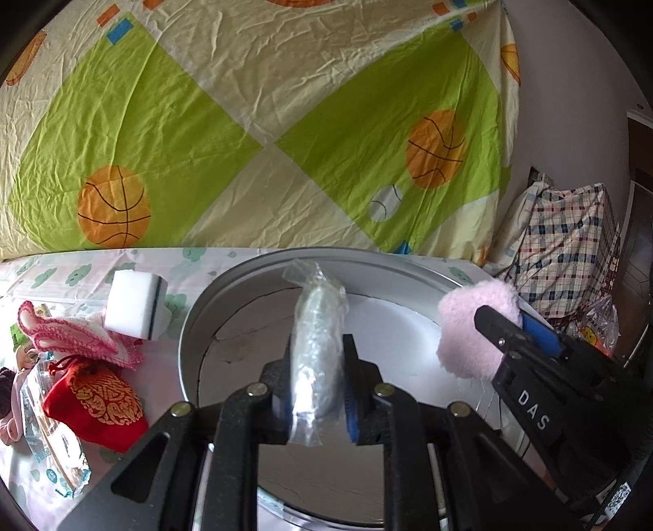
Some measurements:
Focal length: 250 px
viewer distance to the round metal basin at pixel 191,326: 14.9 cm
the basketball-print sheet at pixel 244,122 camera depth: 27.8 cm
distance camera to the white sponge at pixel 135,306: 16.6 cm
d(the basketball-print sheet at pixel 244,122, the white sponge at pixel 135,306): 26.5 cm
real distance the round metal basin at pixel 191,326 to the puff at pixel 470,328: 18.8 cm
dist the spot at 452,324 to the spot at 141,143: 41.3 cm
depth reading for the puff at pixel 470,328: 14.5 cm
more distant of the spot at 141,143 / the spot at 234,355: the spot at 141,143
